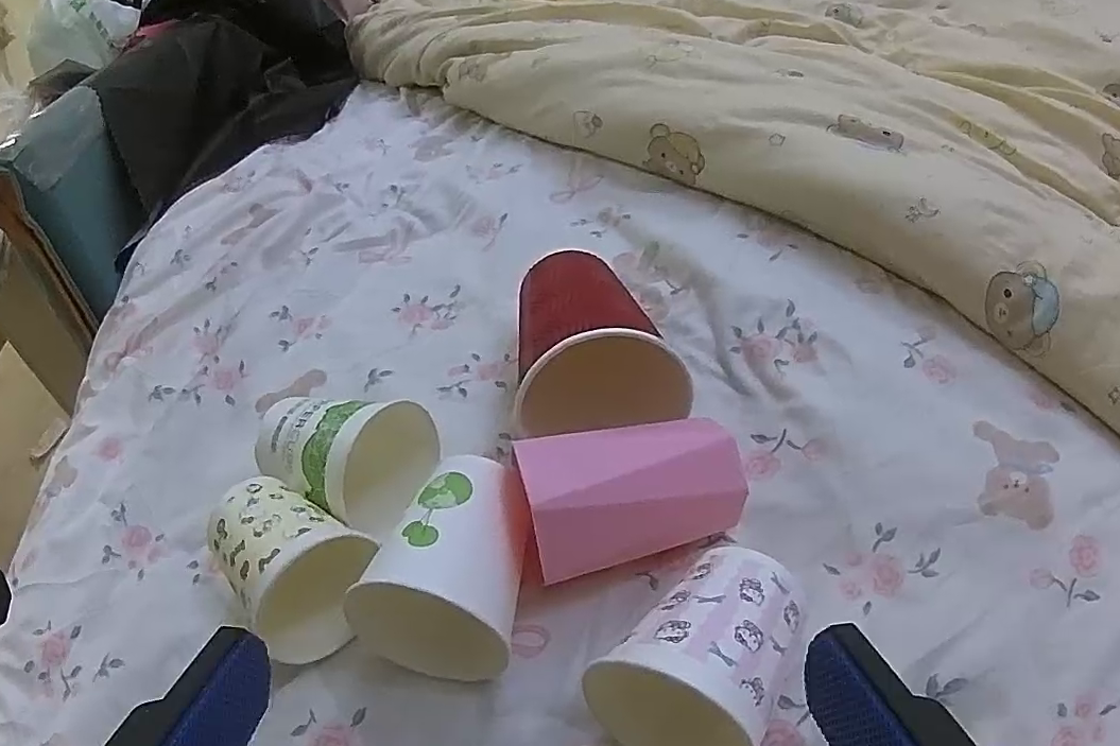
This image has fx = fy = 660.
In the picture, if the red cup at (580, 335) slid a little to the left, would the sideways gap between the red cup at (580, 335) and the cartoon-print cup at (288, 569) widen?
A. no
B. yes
A.
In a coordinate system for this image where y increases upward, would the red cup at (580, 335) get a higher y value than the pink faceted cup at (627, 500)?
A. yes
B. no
A.
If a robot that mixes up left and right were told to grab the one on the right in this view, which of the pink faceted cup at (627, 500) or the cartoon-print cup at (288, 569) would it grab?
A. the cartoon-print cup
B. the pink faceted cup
A.
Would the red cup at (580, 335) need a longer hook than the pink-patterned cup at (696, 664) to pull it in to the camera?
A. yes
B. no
A.
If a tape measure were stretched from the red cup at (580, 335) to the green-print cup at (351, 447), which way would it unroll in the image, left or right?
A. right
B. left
B.
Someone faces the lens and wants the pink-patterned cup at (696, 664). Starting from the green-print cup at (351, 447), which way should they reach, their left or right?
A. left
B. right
A.
